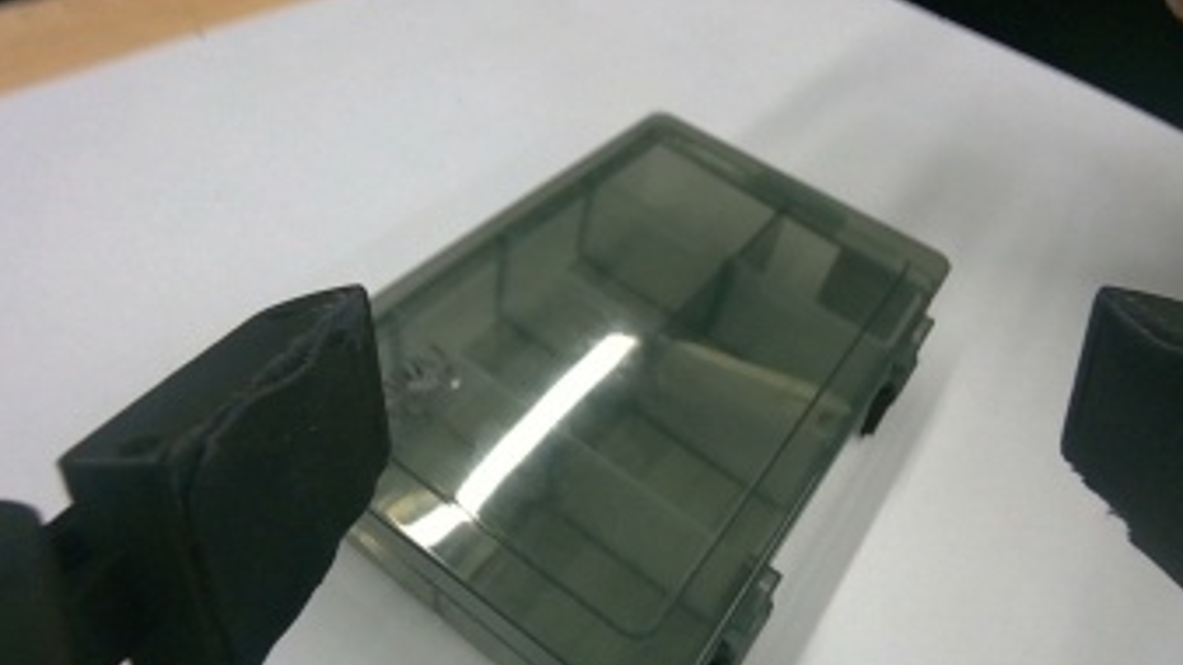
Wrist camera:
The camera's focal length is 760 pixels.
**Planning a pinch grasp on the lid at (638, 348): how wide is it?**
13.1 cm

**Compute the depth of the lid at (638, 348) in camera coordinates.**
24.6 cm

